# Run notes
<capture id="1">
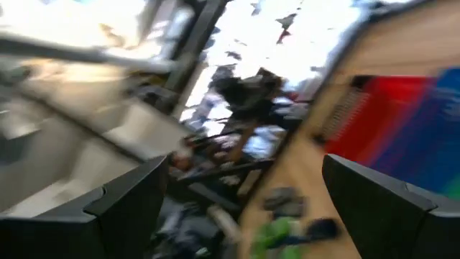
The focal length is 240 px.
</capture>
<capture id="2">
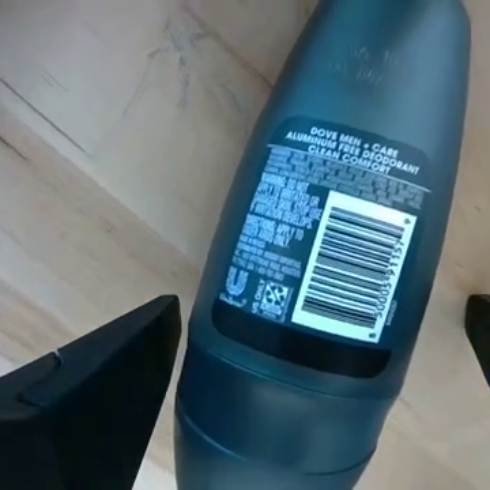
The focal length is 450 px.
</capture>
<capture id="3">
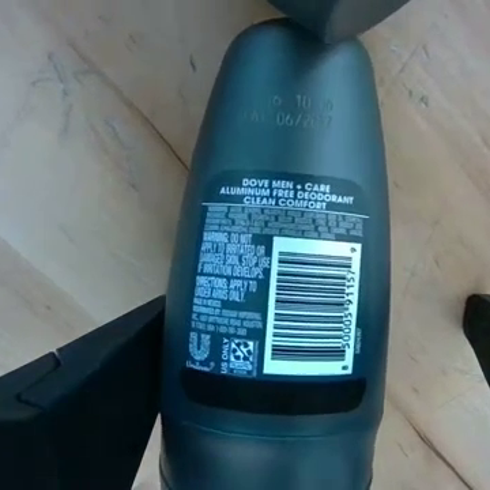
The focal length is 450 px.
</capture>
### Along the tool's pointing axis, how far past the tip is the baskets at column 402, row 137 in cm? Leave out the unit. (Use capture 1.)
16.1

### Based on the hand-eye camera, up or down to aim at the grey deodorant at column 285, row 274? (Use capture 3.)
up

